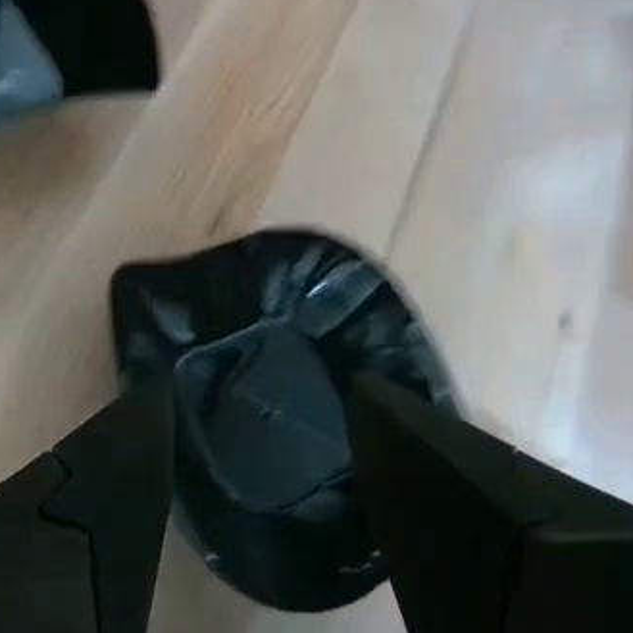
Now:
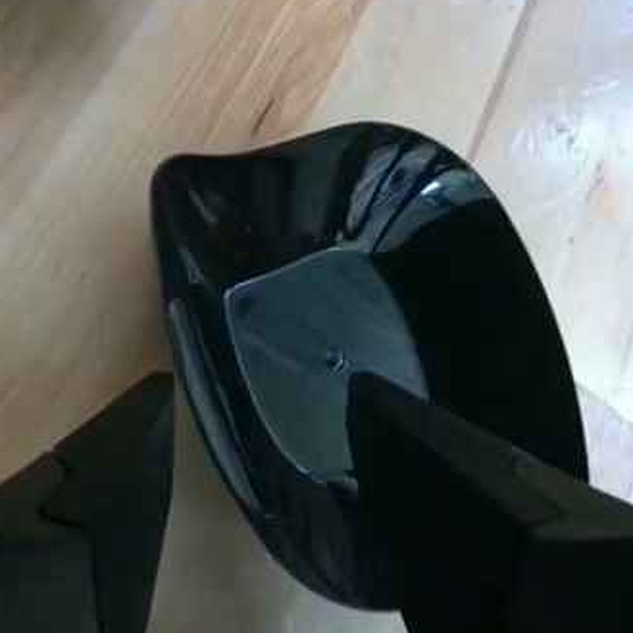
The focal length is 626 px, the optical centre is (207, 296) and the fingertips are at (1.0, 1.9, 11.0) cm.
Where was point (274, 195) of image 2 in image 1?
[206, 288]
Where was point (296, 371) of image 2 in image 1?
[237, 421]
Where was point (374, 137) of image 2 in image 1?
[278, 240]
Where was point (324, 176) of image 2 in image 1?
[243, 272]
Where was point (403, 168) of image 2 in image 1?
[301, 265]
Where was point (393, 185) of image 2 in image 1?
[296, 278]
